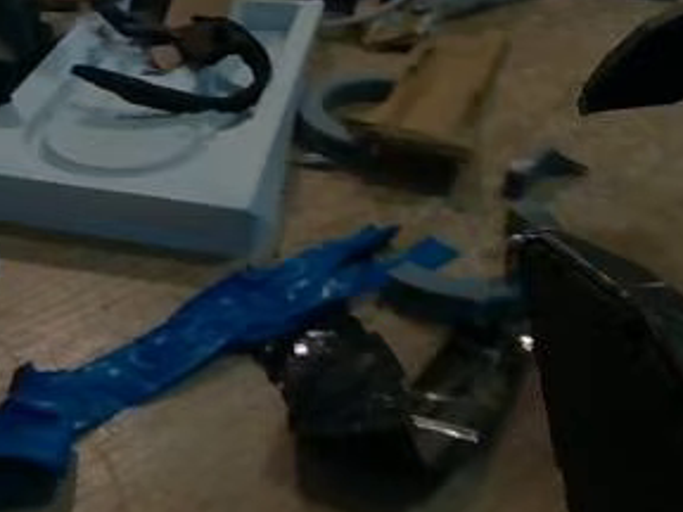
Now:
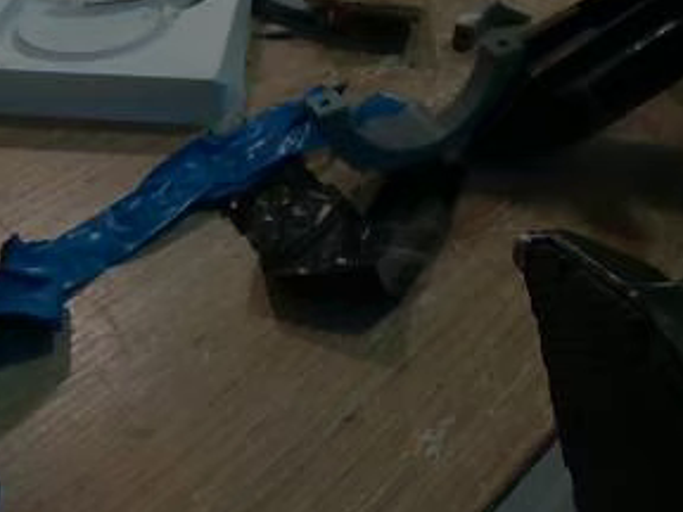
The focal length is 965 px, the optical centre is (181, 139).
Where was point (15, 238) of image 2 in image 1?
[28, 365]
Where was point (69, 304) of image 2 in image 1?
[78, 448]
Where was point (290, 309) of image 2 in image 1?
[313, 477]
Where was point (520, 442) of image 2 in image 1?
out of view
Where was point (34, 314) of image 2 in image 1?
[38, 457]
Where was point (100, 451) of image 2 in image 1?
out of view
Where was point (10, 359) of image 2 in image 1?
out of view
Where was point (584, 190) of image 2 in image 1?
hidden
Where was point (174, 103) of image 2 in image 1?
[202, 230]
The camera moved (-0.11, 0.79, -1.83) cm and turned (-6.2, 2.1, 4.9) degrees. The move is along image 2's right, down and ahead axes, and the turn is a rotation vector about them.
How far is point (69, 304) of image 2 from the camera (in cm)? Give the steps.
In image 1: (78, 448)
Lens distortion: small
Corrected for the turn = (78, 448) rotated by (6.2, -2.1, -4.9) degrees = (67, 346)
Disparity in y = 346 − 304 = 42 px
Pixels from centre = 346 − 139 = 207 px
Depth = (focal length × move down − pixels from centre × move ahead) ÷ disparity = (965 × 0.79 − 207 × (-1.83)) ÷ 42 = (762.35 − (-378.81)) ÷ 42 = 1141.16 ÷ 42 = 27.2 cm
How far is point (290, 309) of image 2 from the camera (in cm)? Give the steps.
In image 1: (313, 477)
Lens distortion: small
Corrected for the turn = (313, 477) rotated by (6.2, -2.1, -4.9) degrees = (297, 352)
Disparity in y = 352 − 309 = 43 px
Pixels from centre = 352 − 139 = 213 px
Depth = (focal length × move down − pixels from centre × move ahead) ÷ disparity = (965 × 0.79 − 213 × (-1.83)) ÷ 43 = (762.35 − (-389.79)) ÷ 43 = 1152.14 ÷ 43 = 26.8 cm
